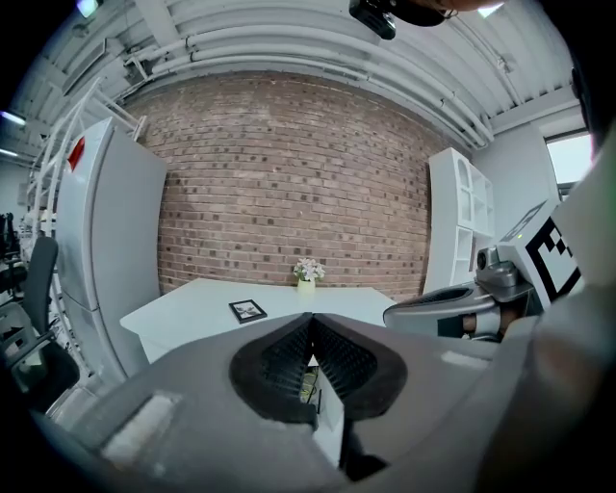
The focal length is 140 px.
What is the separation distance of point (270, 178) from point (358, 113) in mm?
943

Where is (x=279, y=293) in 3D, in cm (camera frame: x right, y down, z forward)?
(-16.6, 27.5, 77.0)

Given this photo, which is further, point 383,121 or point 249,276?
point 383,121

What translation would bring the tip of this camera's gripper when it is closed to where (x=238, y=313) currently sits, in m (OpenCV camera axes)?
(-0.280, 0.213, 0.380)

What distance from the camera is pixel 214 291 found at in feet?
2.157

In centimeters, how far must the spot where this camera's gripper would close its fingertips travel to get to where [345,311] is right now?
59.0

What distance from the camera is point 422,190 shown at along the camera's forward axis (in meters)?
1.065

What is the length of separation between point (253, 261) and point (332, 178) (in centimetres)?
75.1

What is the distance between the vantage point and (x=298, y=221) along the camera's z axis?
2.978ft

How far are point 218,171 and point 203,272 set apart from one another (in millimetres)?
662

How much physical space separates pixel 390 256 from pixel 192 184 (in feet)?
4.965

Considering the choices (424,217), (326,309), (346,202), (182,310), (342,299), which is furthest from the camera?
(424,217)

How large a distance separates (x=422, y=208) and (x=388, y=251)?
0.537 m

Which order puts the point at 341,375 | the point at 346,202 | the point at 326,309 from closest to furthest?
the point at 341,375, the point at 326,309, the point at 346,202

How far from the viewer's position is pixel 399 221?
103.6cm

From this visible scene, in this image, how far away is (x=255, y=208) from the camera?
2.813 feet

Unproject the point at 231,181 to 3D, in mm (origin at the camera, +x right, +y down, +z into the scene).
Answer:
(-499, -397, 821)

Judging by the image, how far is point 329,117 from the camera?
899 mm

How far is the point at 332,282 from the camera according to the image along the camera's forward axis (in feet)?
3.164

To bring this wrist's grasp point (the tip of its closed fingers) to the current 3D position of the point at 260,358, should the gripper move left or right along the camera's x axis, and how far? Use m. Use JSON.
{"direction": "left", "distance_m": 0.027}

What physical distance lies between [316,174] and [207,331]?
986 mm

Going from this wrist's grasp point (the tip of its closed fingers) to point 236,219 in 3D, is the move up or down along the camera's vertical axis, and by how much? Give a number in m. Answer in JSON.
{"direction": "up", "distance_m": 0.207}

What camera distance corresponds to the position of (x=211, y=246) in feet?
2.697

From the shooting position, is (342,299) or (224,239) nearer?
(342,299)

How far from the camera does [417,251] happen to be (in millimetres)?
1083

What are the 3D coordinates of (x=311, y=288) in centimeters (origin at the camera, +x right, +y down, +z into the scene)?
(0.9, 24.7, 77.9)

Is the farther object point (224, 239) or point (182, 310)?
point (224, 239)
